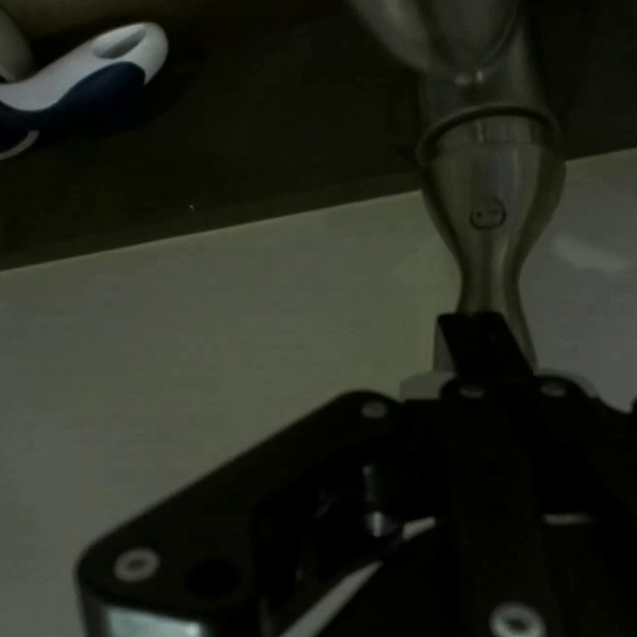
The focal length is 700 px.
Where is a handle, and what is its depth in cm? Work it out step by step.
Position in the image: (87, 83)
Edge pixels: (54, 62), (73, 122)
Apparent size = sqrt((73 - 54)^2 + (122 - 62)^2) = 63 px
Physical size ≈ 3.0 cm
Depth = focal length * physical size / apparent size = 700 * 3.0 / 63 = 33.3 cm
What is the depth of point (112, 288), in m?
0.412
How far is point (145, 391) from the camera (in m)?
0.387
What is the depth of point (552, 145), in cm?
23.6
